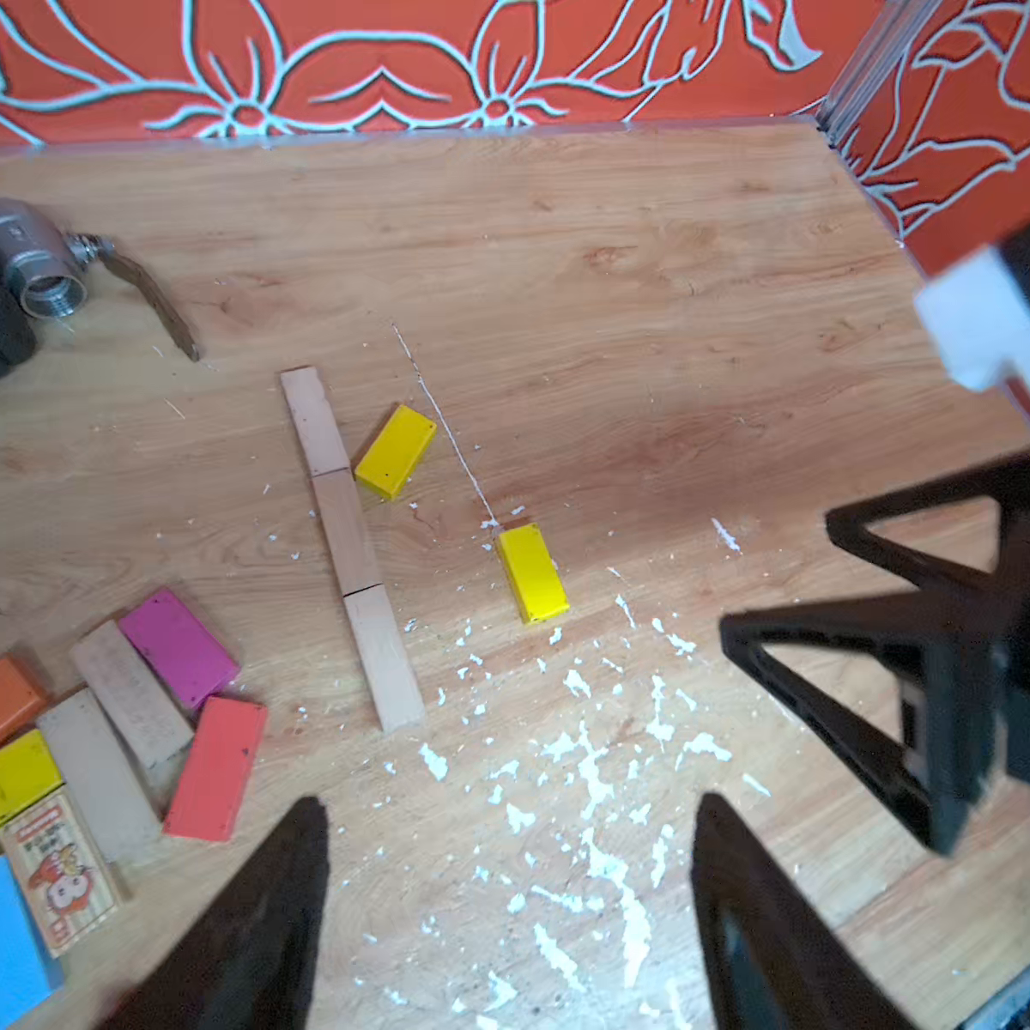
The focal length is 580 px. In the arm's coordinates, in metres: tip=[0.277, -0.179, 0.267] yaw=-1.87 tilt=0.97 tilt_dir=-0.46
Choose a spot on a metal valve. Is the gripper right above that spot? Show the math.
Metal valve: at (33, 259)
Going straight down, the gripper lands at: (405, 820)
Gap right in the image ≈ -0.248 m
Gap up in the image ≈ 0.282 m
Image right, in the arm's axes = (cos(yaw), sin(yaw)) = (cos(-1.87), sin(-1.87)) = (-0.295, -0.956)
Image up, in the arm's axes = (-sin(yaw), cos(yaw)) = (0.956, -0.295)
Move = gap right × image right + gap up × image up = -0.248 × (-0.295, -0.956) + 0.282 × (0.956, -0.295) = (0.343, 0.154) m
Target = tip + move = (0.277, -0.179) + (0.343, 0.154) = (0.620, -0.025) m
Distance to move = √(0.343² + 0.154²) = 0.376 m
Lined up (within 0.02 m)? 0.376 ≥ 0.02, so no
